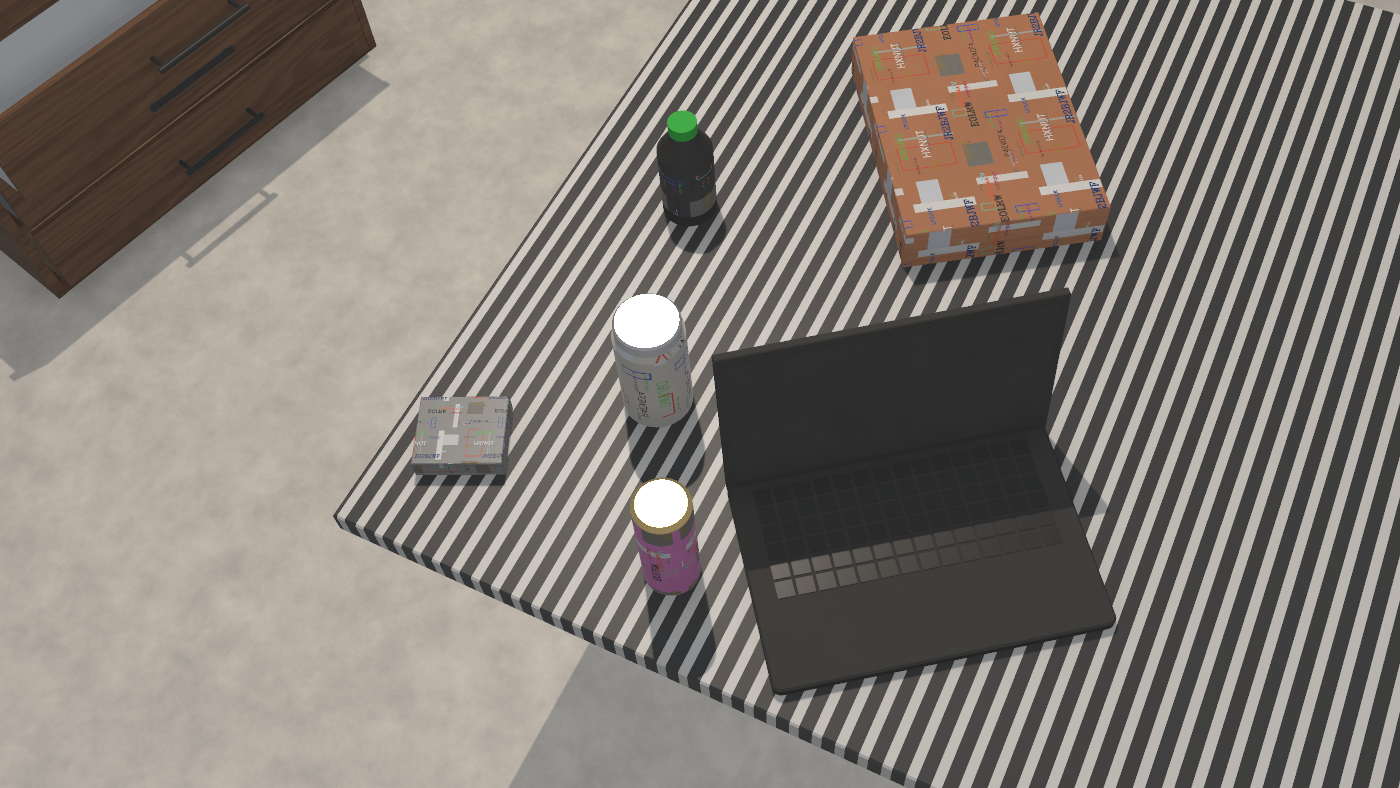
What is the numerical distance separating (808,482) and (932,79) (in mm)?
492

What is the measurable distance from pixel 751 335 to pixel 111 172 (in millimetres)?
1285

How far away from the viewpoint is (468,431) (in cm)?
135.0

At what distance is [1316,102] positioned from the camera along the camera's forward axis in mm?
1540

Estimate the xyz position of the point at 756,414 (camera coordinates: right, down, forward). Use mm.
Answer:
(50, 18, 1233)

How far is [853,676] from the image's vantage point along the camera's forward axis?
1.212 metres

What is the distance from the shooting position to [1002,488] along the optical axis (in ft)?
4.260

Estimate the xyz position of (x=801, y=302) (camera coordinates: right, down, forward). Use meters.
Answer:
(0.104, -0.094, 1.437)

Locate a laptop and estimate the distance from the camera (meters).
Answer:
(905, 493), 1.300 meters

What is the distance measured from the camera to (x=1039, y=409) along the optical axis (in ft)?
4.284

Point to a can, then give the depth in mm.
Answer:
(666, 535), 1165 mm

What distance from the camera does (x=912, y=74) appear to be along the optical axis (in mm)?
1521

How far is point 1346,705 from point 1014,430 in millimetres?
366

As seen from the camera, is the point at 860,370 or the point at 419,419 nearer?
the point at 860,370

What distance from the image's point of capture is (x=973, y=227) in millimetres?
1410

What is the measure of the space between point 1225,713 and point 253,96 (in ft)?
5.998

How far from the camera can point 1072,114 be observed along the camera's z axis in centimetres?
147.8

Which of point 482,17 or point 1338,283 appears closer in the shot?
point 1338,283
